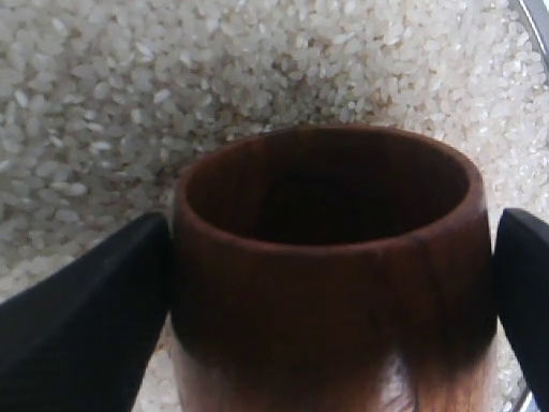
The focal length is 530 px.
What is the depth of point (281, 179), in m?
0.130
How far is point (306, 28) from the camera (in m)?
0.139
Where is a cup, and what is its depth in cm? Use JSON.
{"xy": [331, 284], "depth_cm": 8.2}
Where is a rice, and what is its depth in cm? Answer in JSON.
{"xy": [198, 26], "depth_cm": 12.8}
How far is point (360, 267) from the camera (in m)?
0.083
